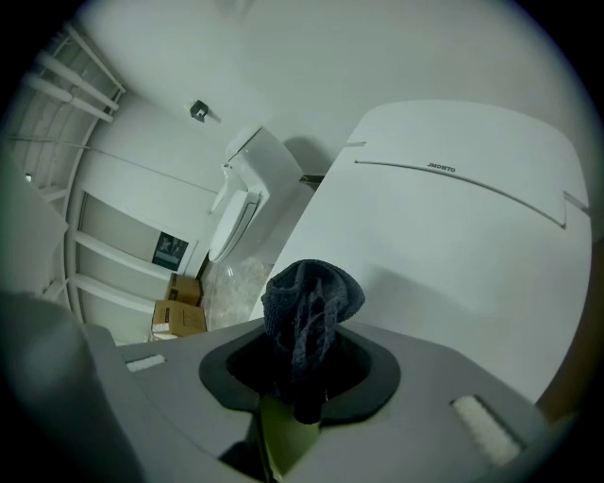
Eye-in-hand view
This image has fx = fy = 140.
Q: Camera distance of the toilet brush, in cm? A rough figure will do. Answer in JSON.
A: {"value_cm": null}
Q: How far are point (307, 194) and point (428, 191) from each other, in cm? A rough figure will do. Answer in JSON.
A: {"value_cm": 73}
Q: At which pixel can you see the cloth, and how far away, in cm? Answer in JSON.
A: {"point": [310, 303], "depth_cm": 9}
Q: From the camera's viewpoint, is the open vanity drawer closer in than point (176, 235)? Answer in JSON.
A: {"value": null}
